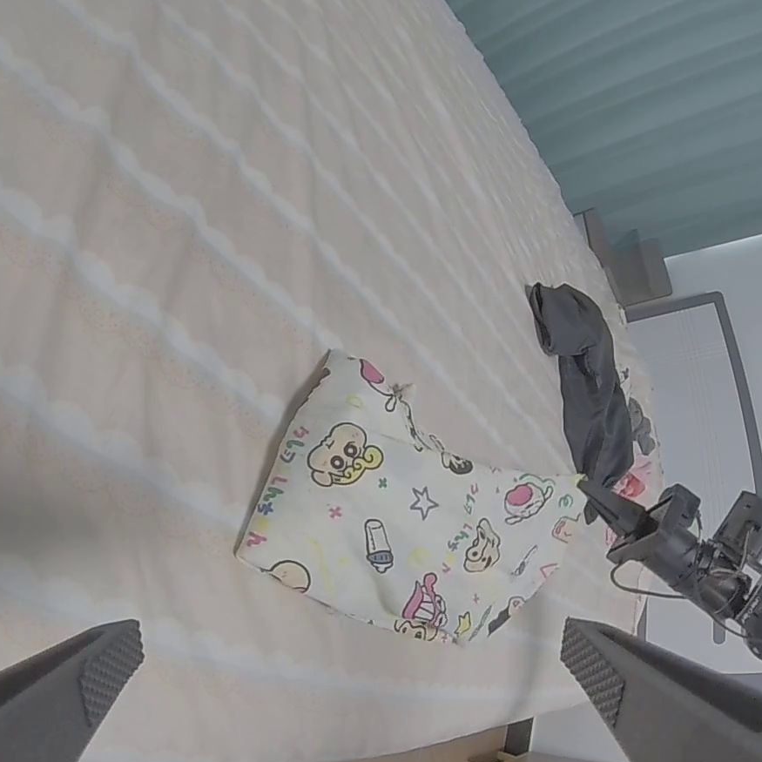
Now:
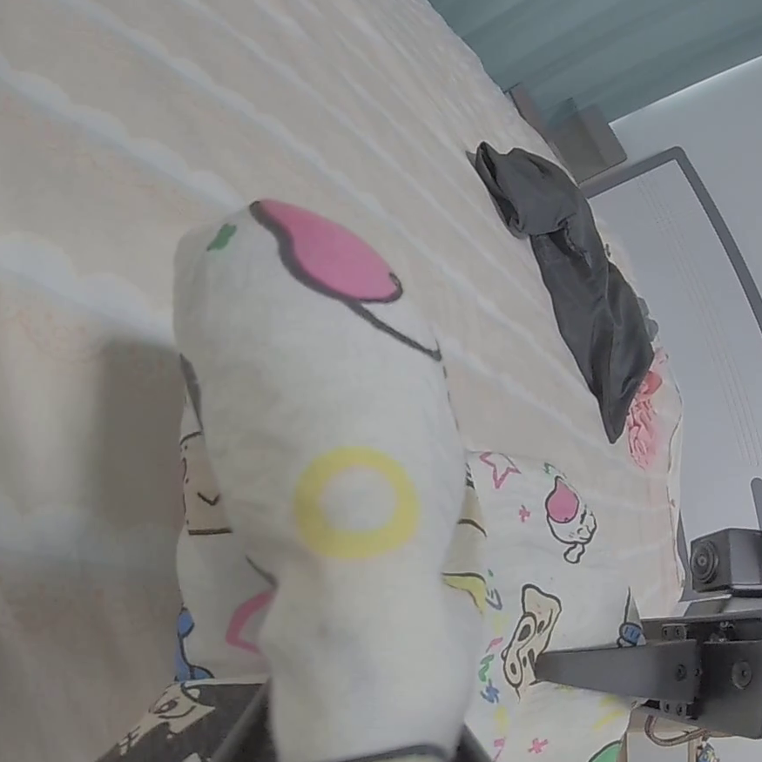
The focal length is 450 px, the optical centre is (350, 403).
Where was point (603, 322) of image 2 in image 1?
[598, 430]
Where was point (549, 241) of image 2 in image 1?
[572, 361]
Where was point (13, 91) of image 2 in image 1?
[322, 252]
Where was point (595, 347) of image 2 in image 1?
[587, 447]
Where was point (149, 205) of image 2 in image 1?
[366, 321]
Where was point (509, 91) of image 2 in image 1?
[582, 215]
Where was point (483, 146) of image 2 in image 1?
[538, 285]
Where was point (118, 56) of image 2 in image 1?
[357, 232]
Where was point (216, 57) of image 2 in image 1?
[396, 231]
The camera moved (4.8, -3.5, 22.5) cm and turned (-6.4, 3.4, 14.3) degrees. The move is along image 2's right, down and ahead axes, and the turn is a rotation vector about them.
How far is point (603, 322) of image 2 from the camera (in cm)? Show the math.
Same point in image 1: (598, 430)
Lens distortion: too large to triangulate
Depth by eye ≈ 60.8 cm
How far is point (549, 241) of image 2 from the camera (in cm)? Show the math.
Same point in image 1: (572, 361)
Lens distortion: too large to triangulate
Depth by eye ≈ 63.2 cm
